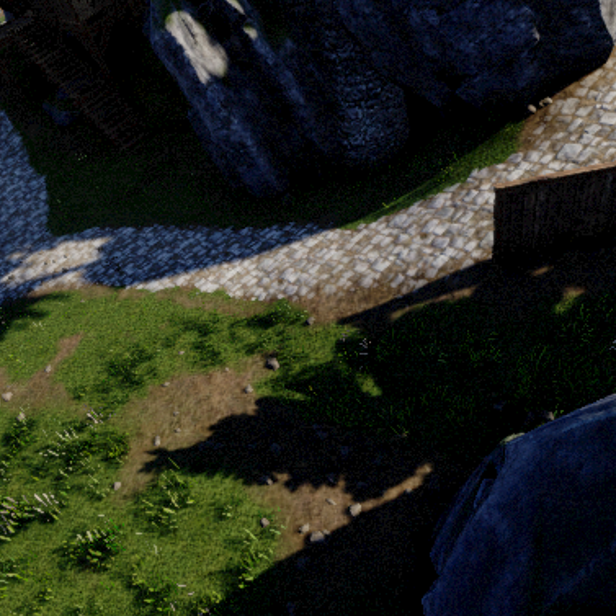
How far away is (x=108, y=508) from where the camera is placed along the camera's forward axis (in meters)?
11.1

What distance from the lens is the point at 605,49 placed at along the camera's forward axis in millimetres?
13768

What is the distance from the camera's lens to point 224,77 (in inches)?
647

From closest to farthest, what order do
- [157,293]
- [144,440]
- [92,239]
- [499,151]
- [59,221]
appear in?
[144,440]
[499,151]
[157,293]
[92,239]
[59,221]

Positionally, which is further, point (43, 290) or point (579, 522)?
point (43, 290)

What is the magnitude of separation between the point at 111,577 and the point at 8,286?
13132 mm

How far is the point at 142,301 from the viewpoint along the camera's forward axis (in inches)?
638

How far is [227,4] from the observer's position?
15606mm

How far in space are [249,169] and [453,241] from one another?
7.66 meters

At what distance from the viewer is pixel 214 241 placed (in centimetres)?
1753

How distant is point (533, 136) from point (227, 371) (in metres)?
9.54

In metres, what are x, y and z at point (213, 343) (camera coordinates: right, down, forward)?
(-2.73, 1.03, 14.24)

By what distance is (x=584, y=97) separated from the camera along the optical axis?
1397 centimetres

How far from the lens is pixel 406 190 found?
15.7 meters

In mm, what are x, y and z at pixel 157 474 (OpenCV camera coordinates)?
(-3527, 3868, 11481)

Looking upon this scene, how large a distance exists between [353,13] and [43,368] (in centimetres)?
1311

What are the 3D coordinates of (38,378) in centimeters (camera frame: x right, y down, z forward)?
(-830, 216, 1482)

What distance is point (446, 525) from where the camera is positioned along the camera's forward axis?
8.54m

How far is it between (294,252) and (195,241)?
4049 millimetres

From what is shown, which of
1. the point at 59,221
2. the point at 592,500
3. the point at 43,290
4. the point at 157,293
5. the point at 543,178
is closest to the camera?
the point at 592,500

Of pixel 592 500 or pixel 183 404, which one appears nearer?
pixel 592 500

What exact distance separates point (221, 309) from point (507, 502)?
1009 cm

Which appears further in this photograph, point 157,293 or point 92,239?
point 92,239
